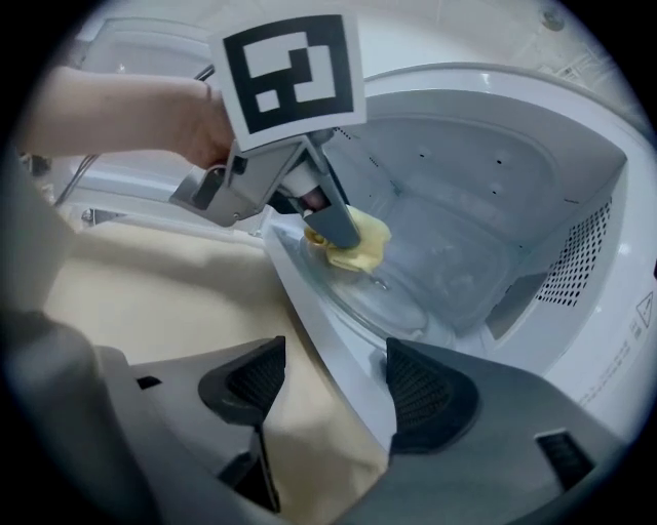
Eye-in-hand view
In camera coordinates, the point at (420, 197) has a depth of 28.9 centimeters.
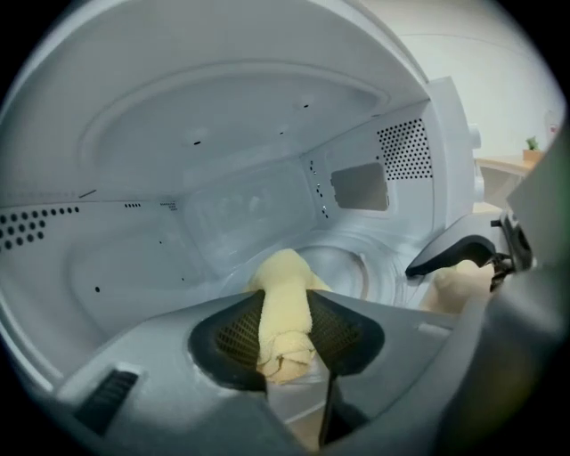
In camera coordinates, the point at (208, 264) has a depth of 24.1 centimeters.
